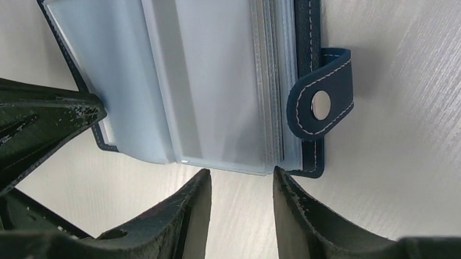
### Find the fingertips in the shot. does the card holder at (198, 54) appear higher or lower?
Higher.

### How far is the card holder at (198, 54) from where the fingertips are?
~0.060 meters.

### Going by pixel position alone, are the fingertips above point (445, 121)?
No.

